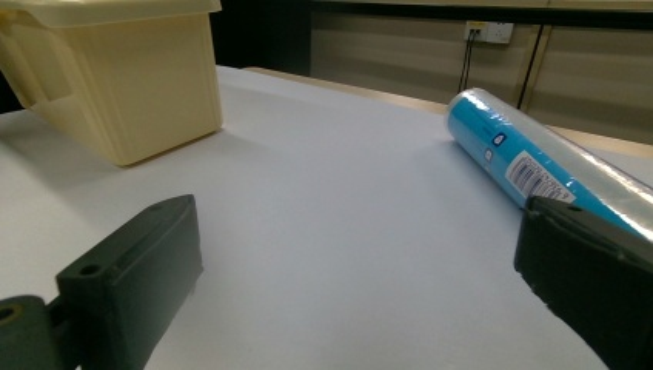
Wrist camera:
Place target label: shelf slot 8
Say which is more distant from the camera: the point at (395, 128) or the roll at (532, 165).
The point at (395, 128)
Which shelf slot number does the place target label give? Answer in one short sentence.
The label gives shelf slot 8.
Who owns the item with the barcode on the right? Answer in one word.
Unknown
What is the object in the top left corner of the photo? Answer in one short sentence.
It is a plastic storage container with a lid.
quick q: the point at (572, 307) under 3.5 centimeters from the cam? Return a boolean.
False
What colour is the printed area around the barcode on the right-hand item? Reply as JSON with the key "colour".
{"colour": "blue"}
